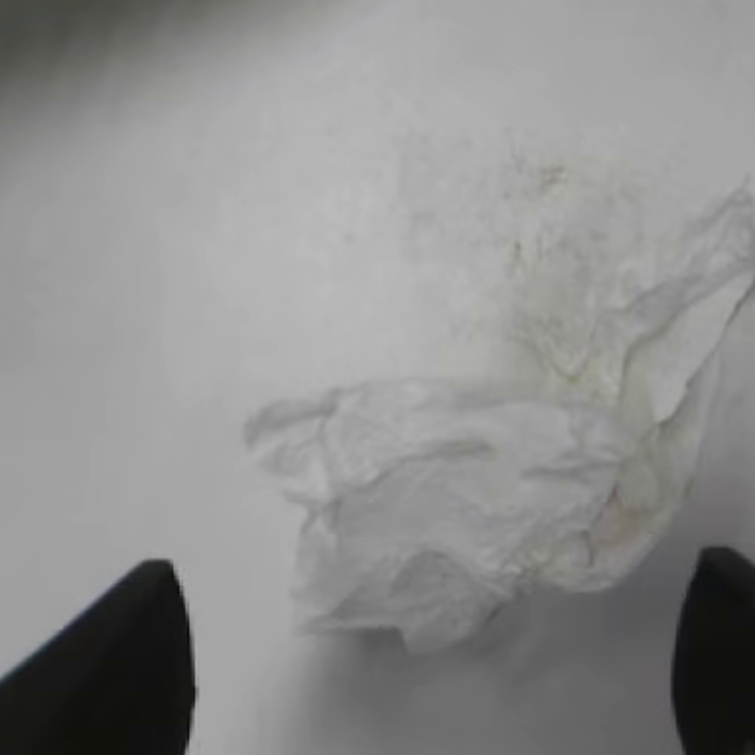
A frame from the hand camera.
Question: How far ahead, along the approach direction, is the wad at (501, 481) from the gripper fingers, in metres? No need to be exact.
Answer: About 0.06 metres

